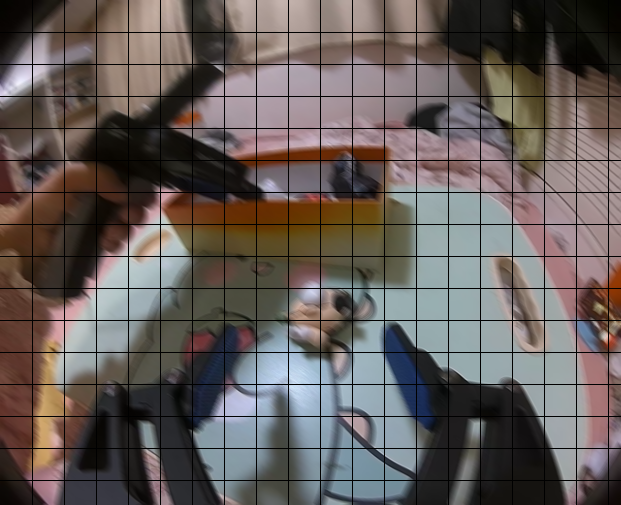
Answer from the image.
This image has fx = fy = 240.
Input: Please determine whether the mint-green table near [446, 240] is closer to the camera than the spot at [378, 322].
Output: Nope
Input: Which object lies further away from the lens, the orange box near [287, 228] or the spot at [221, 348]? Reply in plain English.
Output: My answer is the orange box near [287, 228].
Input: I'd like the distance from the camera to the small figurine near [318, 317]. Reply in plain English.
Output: Somewhere near 14.6 centimeters.
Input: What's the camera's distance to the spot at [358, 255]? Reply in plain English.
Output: The spot at [358, 255] sits about 19.4 centimeters away.
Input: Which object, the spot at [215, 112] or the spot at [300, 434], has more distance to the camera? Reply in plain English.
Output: The spot at [215, 112], I'd say.
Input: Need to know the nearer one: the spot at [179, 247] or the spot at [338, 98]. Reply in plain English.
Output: The spot at [179, 247] is nearer the lens.
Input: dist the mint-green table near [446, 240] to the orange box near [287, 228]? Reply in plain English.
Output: I'd say 15.8 centimeters.
